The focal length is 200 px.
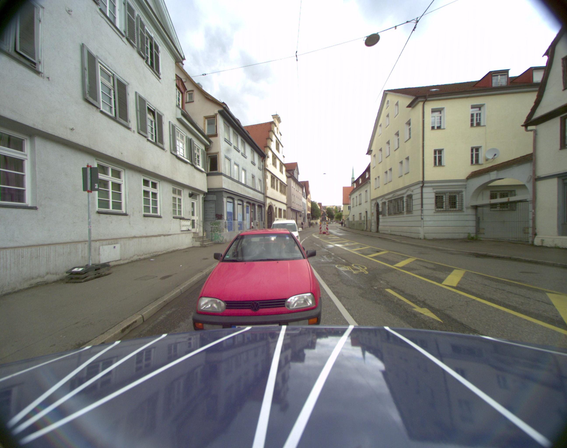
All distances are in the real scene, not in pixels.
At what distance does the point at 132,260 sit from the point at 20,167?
12.8 ft

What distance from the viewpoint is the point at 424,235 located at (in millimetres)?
15453

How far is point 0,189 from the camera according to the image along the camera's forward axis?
434 centimetres

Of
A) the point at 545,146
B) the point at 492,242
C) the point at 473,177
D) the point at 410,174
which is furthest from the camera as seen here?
the point at 410,174

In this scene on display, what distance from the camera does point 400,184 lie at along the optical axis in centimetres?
1864

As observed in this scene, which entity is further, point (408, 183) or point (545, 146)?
point (408, 183)

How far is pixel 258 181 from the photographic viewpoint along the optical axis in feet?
71.8

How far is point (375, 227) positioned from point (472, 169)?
486 inches

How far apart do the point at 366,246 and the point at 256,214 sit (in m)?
12.0

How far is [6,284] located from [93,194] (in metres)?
2.42

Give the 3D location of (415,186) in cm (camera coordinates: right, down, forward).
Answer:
(1075, -323, 1633)

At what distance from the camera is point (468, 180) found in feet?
48.9

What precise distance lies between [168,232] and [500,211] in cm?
2239

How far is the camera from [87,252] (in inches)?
224

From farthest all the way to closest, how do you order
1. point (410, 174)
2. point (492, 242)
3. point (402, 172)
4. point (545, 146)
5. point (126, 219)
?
1. point (402, 172)
2. point (410, 174)
3. point (492, 242)
4. point (545, 146)
5. point (126, 219)

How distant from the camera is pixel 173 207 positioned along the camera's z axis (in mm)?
10446

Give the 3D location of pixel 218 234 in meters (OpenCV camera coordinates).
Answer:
(-4.72, 0.60, 14.24)

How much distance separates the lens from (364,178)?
34.0 metres

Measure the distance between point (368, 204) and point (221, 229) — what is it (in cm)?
2223

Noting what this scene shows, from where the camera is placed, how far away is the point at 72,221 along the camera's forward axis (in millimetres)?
5425

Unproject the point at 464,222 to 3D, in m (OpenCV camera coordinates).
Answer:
(13.71, -0.31, 15.19)

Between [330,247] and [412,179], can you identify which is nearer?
[330,247]

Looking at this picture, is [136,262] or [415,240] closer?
[136,262]
